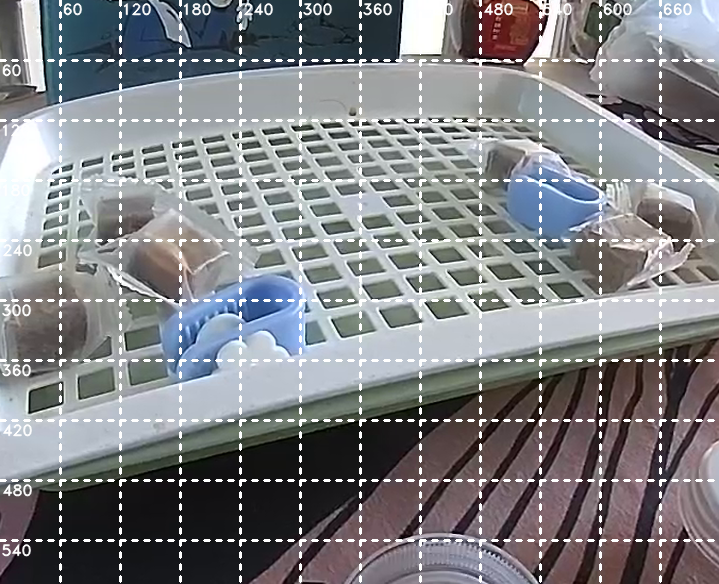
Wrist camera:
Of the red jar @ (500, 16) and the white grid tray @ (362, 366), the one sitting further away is the red jar.
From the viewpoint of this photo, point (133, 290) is 0.196 meters away.
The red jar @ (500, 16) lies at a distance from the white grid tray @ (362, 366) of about 0.485 meters.
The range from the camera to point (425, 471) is 0.168 meters.
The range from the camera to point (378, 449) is 0.174 meters.
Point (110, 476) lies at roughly 0.156 meters from the camera.
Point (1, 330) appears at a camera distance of 0.160 meters.
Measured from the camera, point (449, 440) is 0.178 meters away.
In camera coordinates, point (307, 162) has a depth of 0.305 meters.
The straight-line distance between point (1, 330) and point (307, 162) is 0.176 meters.
